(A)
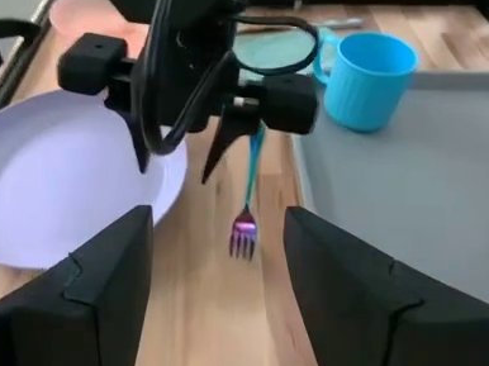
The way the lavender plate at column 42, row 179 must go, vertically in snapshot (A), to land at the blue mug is up.
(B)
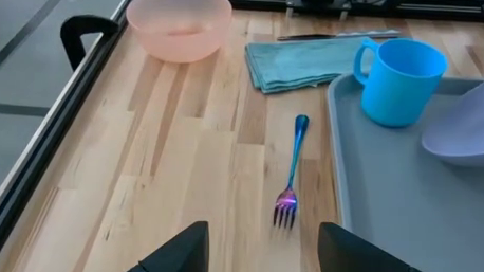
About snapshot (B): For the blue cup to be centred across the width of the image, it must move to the left.
